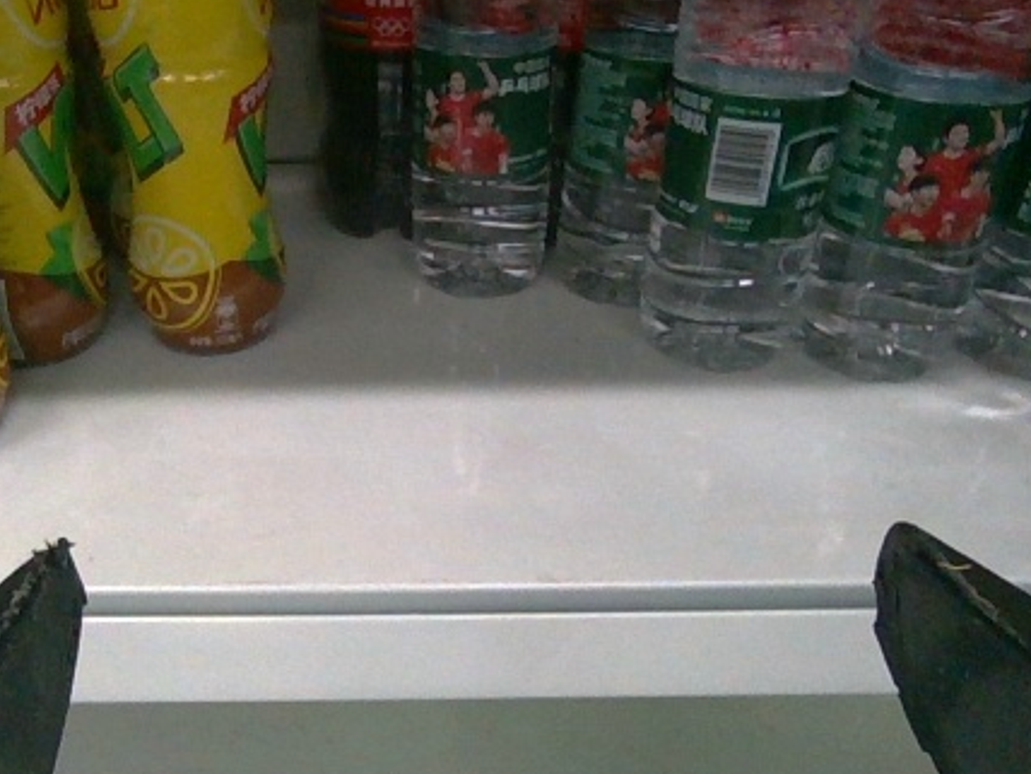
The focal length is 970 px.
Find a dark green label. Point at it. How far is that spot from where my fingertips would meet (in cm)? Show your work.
Where the fingertips would meet: pixel (467, 590), depth ≈ 10.0 cm
Dark green label: pixel (745, 167), depth ≈ 35.9 cm
Ahead = object depth - fingertip depth = 35.9 - 10.0 = 25.9 cm
Right of the fingertips ≈ 12.6 cm
Down from the fingertips ≈ -9.9 cm
Distance = sqrt(ahead^2 + right^2 + down^2) = sqrt(25.9^2 + 12.6^2 + (-9.9)^2) = 30.5 cm
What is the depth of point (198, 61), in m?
0.34
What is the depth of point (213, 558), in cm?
31.0
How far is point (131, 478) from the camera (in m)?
0.34
